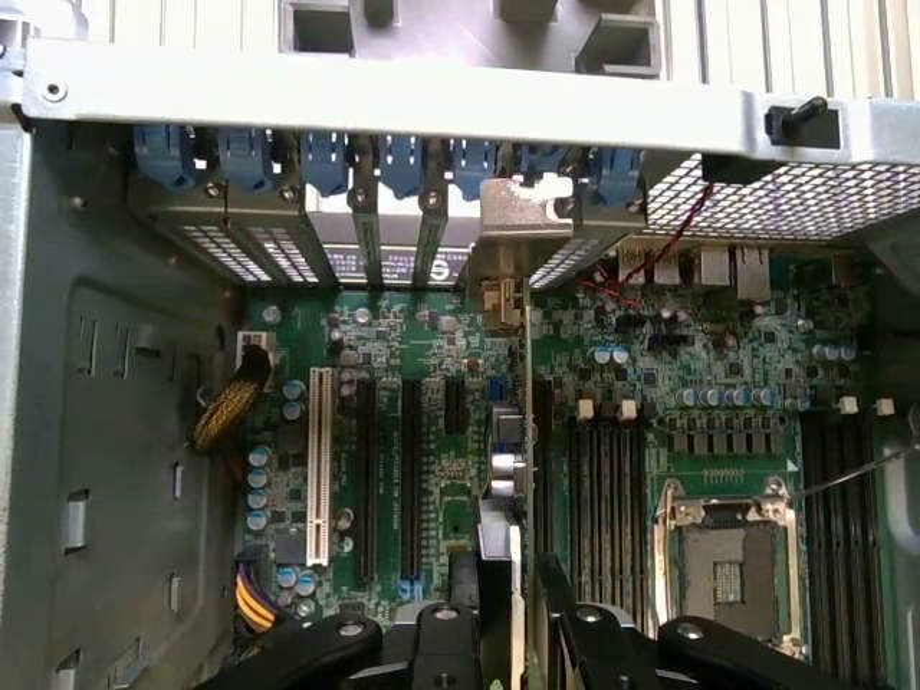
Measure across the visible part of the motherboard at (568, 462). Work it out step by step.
True span ≈ 27.3 cm
Endpoints: (247, 472), (800, 456)
Span in the image = √((800 - 247)² + (472 - 456)²) = 553 px
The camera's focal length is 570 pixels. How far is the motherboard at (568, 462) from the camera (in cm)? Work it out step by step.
Depth = focal length · true span / span in the image = 570 · 27.3 / 553 = 28.1 cm
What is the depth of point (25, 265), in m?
0.115
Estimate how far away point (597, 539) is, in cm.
27.1
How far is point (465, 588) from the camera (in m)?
0.121
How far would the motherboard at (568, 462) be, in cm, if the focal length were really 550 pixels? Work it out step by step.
Depth = focal length · true span / span in the image = 550 · 27.3 / 553 = 27.2 cm
